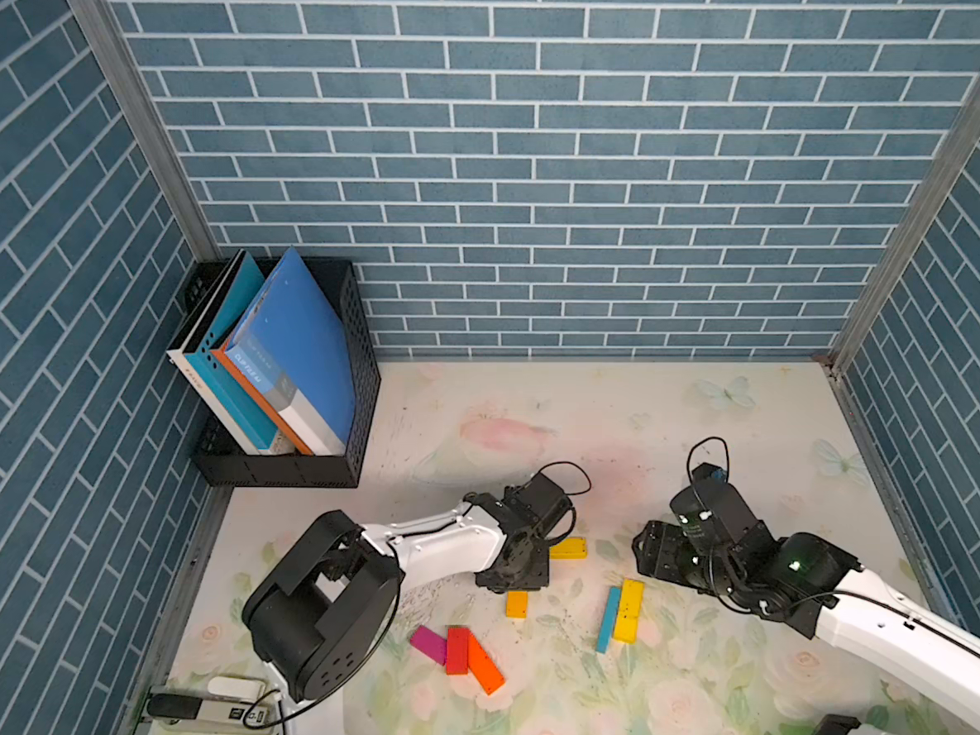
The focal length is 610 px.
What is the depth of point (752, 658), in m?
0.87
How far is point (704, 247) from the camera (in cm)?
107.6
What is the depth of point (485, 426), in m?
1.14
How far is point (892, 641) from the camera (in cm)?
48.9
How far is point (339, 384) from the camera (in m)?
1.05
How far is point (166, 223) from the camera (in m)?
0.97
